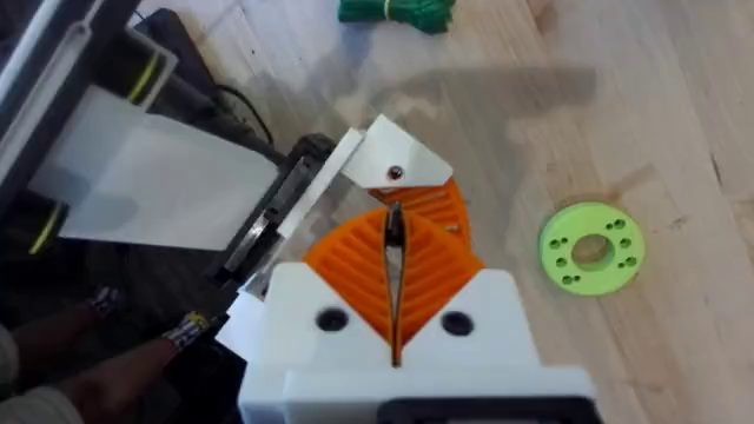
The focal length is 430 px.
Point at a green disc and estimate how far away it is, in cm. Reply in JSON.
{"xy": [590, 218], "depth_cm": 38.7}
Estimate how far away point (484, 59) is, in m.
0.384
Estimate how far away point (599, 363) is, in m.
0.439
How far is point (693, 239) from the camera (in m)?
0.394
